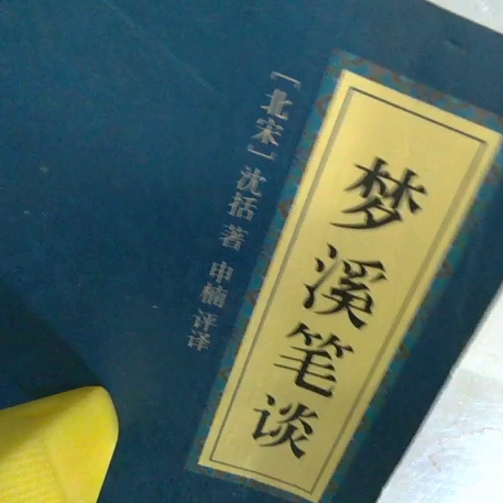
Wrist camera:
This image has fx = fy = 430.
<question>Which horizontal and vertical shift centers the end effector on the pale title label located at (348, 270)? Use a full sentence.</question>
<answer>Lining up the fingers on the pale title label located at (348, 270) means moving them 0.5 cm right and 2.7 cm up.</answer>
<question>Which horizontal and vertical shift centers the end effector on the navy book located at (161, 206)? Use a full sentence.</question>
<answer>Lining up the fingers on the navy book located at (161, 206) means moving them 3.2 cm left and 4.2 cm up.</answer>
<question>how much further forward from fingertips to the navy book located at (161, 206)
Use a full sentence.</question>
<answer>The axial distance from the jaws to the navy book located at (161, 206) is 1.1 cm.</answer>
